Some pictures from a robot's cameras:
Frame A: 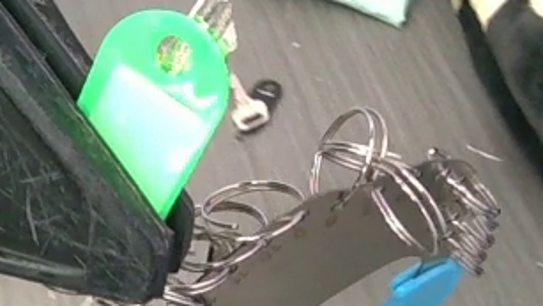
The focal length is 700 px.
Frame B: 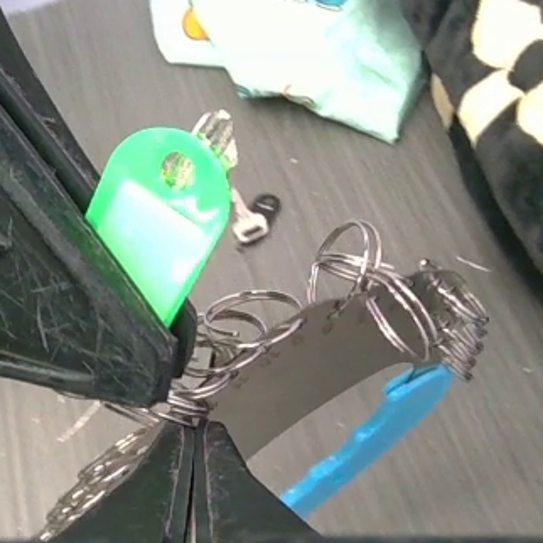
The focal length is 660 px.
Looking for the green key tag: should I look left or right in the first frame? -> Left.
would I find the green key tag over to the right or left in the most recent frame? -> Left.
